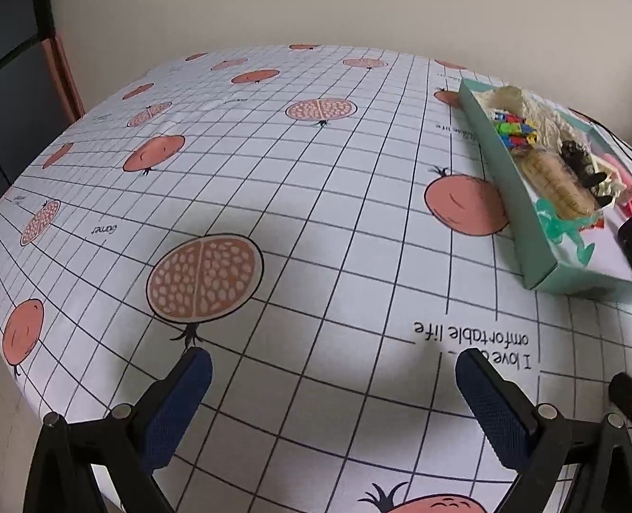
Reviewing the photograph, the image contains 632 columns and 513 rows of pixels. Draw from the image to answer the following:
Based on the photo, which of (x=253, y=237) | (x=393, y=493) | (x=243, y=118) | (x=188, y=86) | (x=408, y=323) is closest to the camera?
(x=393, y=493)

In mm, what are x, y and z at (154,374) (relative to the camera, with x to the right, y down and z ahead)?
(-84, 60, 124)

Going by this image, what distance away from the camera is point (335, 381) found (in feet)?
0.392

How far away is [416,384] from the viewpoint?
11.5 cm

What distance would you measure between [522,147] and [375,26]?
0.414 metres

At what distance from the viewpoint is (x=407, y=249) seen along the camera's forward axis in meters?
0.158

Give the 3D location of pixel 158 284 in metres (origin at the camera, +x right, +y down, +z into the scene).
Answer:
(-0.096, 0.017, 0.156)

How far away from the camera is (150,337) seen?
137mm

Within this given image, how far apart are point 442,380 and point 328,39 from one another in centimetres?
58.7

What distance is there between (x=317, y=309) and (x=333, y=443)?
0.065 m

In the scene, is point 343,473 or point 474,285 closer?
point 343,473

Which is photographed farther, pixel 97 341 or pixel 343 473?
pixel 97 341

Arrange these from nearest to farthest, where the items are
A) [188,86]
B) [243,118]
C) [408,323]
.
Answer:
[408,323] → [243,118] → [188,86]

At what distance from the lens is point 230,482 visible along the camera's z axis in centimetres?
9.3

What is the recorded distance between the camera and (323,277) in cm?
15.1

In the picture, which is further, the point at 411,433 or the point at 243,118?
the point at 243,118

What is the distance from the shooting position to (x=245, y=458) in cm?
9.9

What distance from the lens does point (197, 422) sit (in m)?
0.110

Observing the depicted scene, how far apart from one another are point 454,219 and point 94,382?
246 millimetres

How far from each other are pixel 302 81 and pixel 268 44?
0.265 m

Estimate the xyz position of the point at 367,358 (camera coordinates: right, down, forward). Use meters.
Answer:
(0.023, 0.047, 0.124)

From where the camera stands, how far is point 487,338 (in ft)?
0.405

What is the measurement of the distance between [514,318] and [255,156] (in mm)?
216
